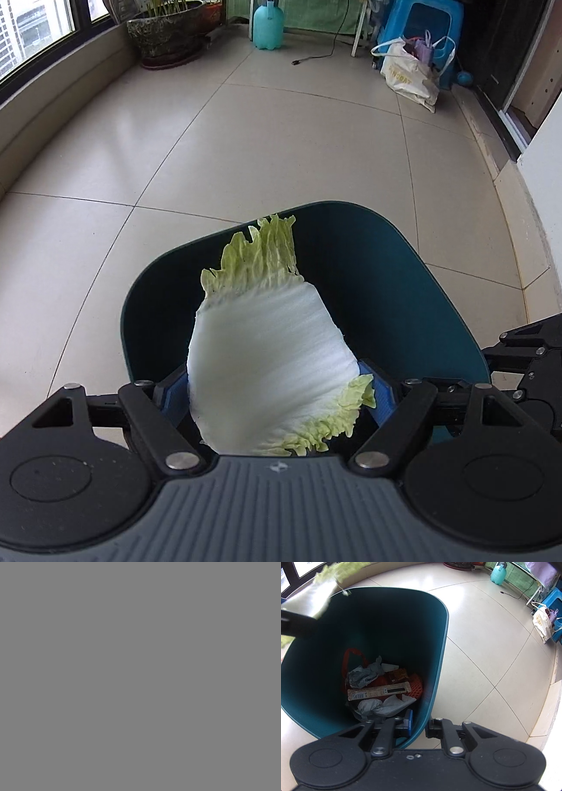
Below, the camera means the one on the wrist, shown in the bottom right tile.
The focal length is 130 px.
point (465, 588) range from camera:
0.76 meters
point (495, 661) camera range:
0.54 meters
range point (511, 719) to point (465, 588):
0.92 meters
